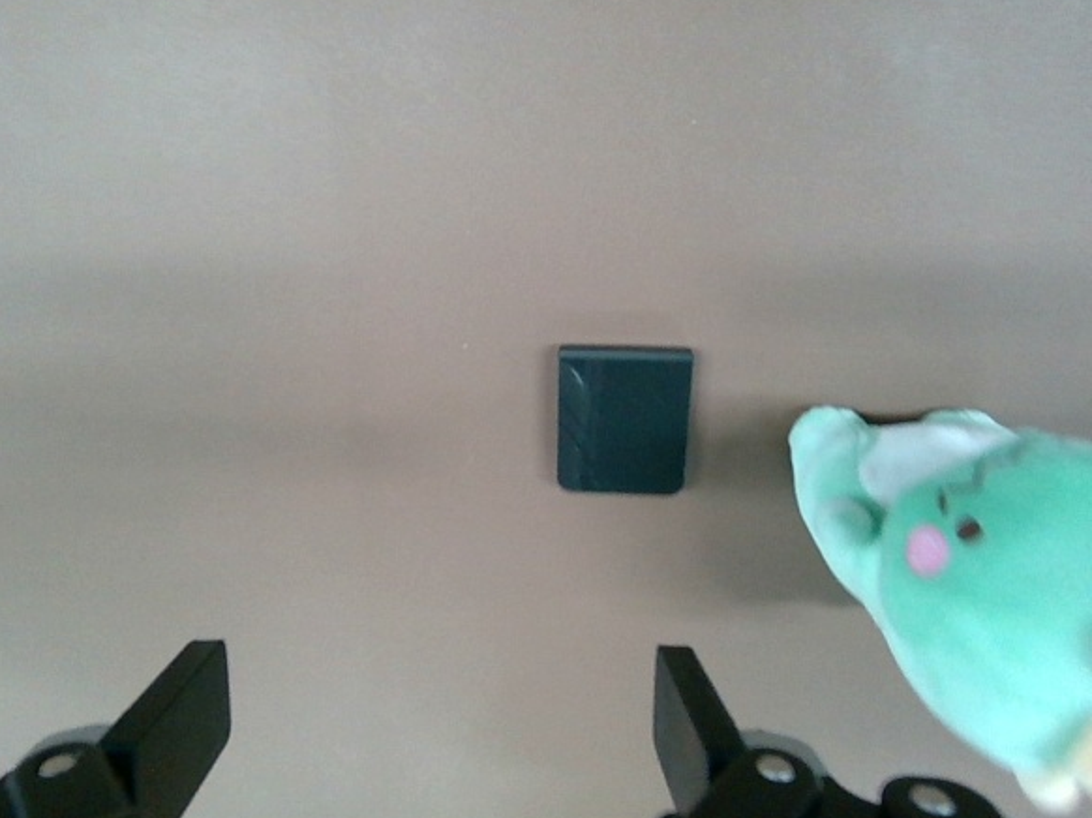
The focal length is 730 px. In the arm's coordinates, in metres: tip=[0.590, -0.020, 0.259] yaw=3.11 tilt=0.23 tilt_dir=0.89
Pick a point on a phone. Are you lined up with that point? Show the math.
Phone: at (621, 415)
Going straight down, the gripper lands at: (537, 367)
Offset right in the picture ≈ 0.048 m
Offset up in the picture ≈ -0.024 m
Picture right, in the arm's axes = (cos(yaw), sin(yaw)) = (cos(3.11), sin(3.11)) = (-1.000, 0.032)
Picture up, in the arm's axes = (-sin(yaw), cos(yaw)) = (-0.032, -1.000)
Move = offset right × picture right + offset up × picture up = 0.048 × (-1.000, 0.032) + (-0.024) × (-0.032, -1.000) = (-0.047, 0.026) m
Target = tip + move = (0.590, -0.020) + (-0.047, 0.026) = (0.543, 0.006) m
Length of the move = √((-0.047)² + 0.026²) = 0.054 m
Lined up (within 0.02 m)? 0.054 ≥ 0.02, so no
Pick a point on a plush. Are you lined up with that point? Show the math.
Plush: at (970, 593)
Going straight down, the gripper lands at: (537, 367)
Offset right in the picture ≈ 0.160 m
Offset up in the picture ≈ -0.030 m
Picture right, in the arm's axes = (cos(yaw), sin(yaw)) = (cos(3.11), sin(3.11)) = (-1.000, 0.032)
Picture up, in the arm's axes = (-sin(yaw), cos(yaw)) = (-0.032, -1.000)
Move = offset right × picture right + offset up × picture up = 0.160 × (-1.000, 0.032) + (-0.030) × (-0.032, -1.000) = (-0.159, 0.035) m
Target = tip + move = (0.590, -0.020) + (-0.159, 0.035) = (0.431, 0.015) m
Length of the move = √((-0.159)² + 0.035²) = 0.163 m
Lined up (within 0.02 m)? 0.163 ≥ 0.02, so no
